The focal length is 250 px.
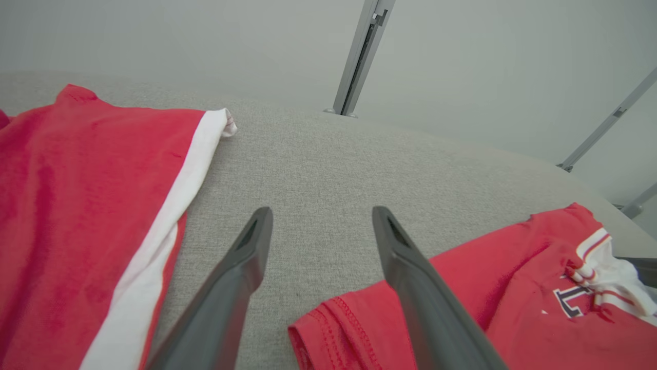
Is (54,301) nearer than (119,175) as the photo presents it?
Yes

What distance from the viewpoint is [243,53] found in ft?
2.024

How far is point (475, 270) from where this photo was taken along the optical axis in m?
0.202

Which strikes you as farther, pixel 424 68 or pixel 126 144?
pixel 424 68

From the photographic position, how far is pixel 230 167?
22.4 cm

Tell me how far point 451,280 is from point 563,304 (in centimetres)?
11.3

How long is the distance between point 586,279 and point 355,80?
25.94 inches

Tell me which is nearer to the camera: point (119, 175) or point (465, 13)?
point (119, 175)

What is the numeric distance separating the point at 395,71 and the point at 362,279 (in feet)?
2.262

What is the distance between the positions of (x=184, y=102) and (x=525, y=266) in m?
0.392

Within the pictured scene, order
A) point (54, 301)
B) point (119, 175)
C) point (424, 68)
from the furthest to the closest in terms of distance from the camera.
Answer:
1. point (424, 68)
2. point (119, 175)
3. point (54, 301)

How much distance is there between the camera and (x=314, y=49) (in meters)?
0.634

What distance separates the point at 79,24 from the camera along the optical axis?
20.53 inches

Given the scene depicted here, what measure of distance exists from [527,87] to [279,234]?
3.234 ft

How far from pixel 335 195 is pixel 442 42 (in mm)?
670

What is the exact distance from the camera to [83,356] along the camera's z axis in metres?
0.103

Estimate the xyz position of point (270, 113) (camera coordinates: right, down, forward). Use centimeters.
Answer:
(-7.7, -11.1, 33.3)

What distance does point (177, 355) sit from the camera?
5.2 centimetres

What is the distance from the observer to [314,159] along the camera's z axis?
27.0 cm

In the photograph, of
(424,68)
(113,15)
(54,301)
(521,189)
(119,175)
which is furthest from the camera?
(424,68)

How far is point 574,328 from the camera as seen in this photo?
0.184 meters

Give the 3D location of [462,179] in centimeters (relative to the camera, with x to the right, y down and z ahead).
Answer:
(18.0, -2.4, 33.4)

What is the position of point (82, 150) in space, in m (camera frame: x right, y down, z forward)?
(-0.174, -0.033, 0.169)
